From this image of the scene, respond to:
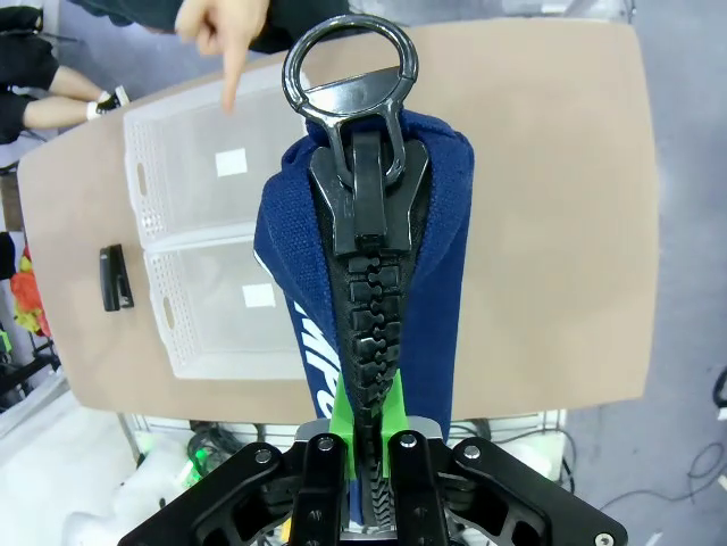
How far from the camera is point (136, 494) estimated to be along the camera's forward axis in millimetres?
752

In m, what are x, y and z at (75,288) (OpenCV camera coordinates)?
(-0.591, 0.019, 0.696)

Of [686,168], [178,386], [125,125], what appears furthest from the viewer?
[686,168]

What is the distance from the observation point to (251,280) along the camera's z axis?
0.623m

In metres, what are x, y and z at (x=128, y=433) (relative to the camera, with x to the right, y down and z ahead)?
(-1.314, 0.861, 1.918)

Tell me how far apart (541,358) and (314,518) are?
1.919 ft

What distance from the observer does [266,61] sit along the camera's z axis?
525 mm

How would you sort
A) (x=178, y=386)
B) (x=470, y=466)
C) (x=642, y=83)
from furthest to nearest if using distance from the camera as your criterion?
(x=178, y=386) → (x=642, y=83) → (x=470, y=466)

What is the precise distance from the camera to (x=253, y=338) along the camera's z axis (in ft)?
2.134

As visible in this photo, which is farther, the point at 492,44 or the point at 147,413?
the point at 147,413

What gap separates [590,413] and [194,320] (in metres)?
1.567

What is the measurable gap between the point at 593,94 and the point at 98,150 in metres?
0.810

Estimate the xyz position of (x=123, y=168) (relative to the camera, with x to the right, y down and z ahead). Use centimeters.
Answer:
(-41.9, -19.0, 61.1)

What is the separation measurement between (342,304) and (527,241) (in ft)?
1.651

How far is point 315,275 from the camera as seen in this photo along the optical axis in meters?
0.106

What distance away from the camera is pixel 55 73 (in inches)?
44.98

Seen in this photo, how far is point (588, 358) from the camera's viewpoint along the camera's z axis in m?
0.574

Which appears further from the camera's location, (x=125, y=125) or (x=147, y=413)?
(x=147, y=413)

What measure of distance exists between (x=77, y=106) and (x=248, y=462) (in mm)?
1694

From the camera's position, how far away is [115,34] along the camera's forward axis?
4.365 ft

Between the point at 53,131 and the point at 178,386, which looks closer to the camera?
the point at 178,386

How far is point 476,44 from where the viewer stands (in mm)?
483

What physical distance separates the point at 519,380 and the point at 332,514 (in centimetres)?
58.8
